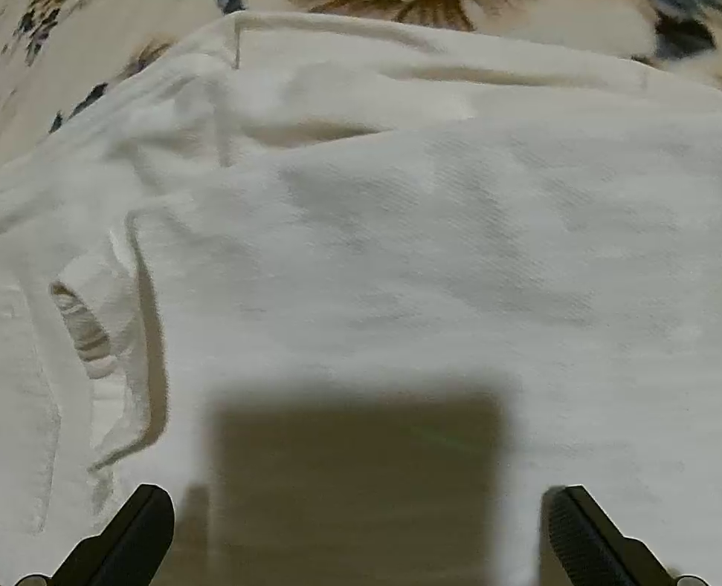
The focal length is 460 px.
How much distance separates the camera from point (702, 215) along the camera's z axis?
0.103m

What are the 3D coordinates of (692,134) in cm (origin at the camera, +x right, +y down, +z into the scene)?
(9.7, -5.2, 10.4)

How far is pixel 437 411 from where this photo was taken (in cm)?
12.1

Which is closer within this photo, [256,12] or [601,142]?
[601,142]

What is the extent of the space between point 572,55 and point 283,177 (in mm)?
115

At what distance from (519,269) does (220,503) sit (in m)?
0.120

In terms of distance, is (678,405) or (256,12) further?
(256,12)

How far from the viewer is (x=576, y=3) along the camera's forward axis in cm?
14.6

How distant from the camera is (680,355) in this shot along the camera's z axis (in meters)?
0.104

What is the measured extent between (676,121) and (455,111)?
0.071 metres

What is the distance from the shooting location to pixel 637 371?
0.107 metres

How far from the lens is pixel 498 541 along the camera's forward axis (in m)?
0.111

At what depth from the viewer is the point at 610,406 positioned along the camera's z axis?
4.26 inches

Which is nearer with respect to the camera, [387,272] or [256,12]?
[387,272]

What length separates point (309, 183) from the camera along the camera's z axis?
0.133 meters

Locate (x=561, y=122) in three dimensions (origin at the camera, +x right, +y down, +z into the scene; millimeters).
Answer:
(55, -49, 113)

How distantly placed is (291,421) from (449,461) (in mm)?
49

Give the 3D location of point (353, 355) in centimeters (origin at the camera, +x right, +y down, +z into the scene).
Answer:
(-0.2, 1.8, 12.9)

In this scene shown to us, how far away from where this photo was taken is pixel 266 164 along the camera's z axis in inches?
5.38

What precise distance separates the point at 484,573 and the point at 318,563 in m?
0.052

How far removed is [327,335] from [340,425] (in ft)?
0.087
